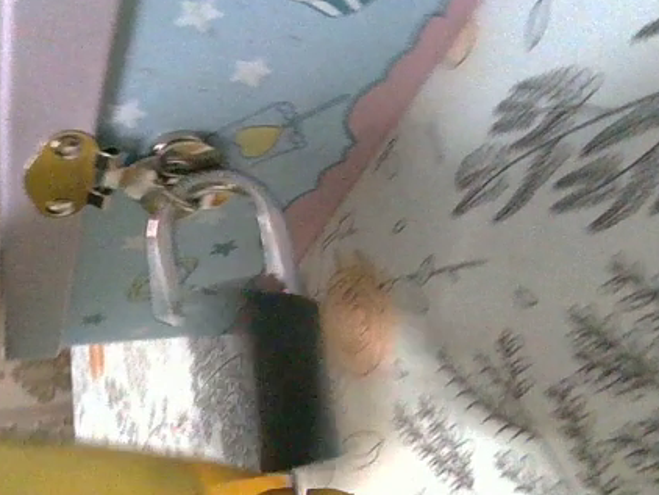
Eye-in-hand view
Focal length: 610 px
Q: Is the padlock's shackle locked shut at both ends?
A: No, one end is free.
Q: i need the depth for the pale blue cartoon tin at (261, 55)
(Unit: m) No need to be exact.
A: Approximately 0.10 metres.
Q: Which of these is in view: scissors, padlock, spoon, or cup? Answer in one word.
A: Padlock
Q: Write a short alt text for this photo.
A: An open padlock hangs by a gold-coloured hasp on a pale blue patterned box, over a surface printed with plants.
